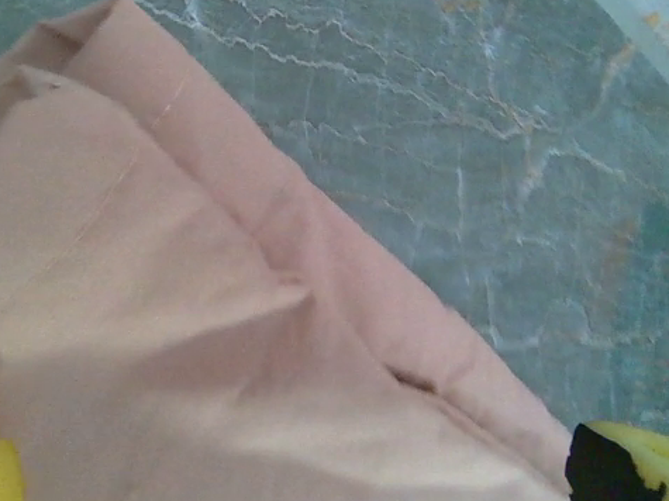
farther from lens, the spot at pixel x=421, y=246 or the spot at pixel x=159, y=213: the spot at pixel x=421, y=246
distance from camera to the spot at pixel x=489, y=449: 18.7 cm
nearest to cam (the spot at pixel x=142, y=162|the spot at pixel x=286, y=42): the spot at pixel x=142, y=162
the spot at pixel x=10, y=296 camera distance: 9.9 cm
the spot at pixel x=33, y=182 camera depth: 10.1 cm
